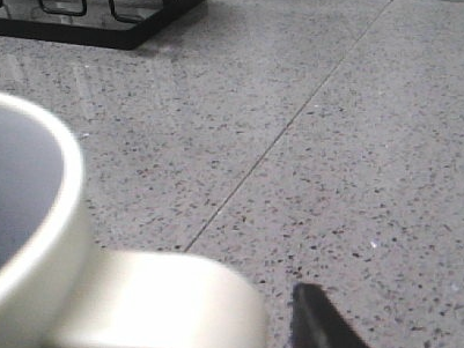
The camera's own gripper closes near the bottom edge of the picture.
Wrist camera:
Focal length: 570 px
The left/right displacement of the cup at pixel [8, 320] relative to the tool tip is 2.8 centimetres left.
